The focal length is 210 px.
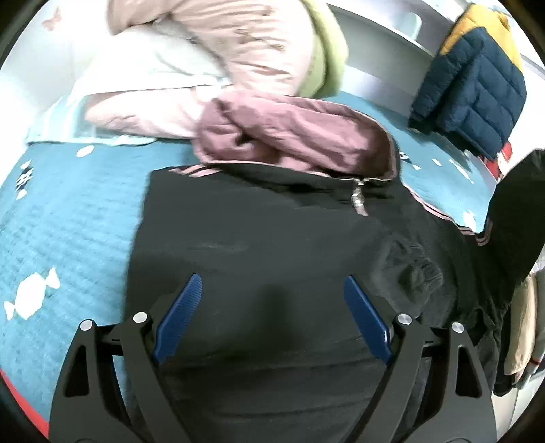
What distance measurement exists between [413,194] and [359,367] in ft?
1.225

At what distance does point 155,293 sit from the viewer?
6.29 inches

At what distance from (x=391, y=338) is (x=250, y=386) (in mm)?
125

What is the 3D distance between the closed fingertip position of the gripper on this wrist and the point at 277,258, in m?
0.078

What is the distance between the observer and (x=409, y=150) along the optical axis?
1.950 feet

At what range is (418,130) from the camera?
670 mm

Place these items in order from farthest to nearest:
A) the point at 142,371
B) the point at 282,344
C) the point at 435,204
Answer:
the point at 435,204, the point at 282,344, the point at 142,371

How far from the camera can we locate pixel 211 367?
13.1 centimetres

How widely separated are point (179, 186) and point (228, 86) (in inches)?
8.25

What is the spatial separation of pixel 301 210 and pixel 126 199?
0.263 m

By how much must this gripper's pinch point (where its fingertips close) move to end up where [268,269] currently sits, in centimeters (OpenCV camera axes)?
(-0.4, 1.3, 7.0)

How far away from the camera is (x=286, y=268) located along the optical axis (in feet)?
0.665

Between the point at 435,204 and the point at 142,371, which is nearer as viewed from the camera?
the point at 142,371

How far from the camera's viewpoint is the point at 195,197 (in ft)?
0.770

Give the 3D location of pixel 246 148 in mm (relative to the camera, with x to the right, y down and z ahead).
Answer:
(-36, -98, 275)

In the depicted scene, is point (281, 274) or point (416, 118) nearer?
point (281, 274)

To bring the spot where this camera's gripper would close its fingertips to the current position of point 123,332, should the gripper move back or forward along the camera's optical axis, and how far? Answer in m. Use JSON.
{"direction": "back", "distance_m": 0.073}

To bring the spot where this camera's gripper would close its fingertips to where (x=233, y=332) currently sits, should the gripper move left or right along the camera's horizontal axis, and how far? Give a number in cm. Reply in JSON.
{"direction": "left", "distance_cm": 3.3}

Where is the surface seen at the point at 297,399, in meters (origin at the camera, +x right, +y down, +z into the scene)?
(0.020, 0.143, 0.120)

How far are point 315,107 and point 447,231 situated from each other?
364 millimetres

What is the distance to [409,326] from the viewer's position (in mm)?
62

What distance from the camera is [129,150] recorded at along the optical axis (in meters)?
0.334

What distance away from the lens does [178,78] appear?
293mm

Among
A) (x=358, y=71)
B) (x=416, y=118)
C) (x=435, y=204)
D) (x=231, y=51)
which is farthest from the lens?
(x=358, y=71)

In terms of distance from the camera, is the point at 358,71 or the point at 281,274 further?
the point at 358,71

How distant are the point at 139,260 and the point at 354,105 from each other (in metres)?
0.876

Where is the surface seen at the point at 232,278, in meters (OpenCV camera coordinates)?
(-0.038, 0.055, 0.189)
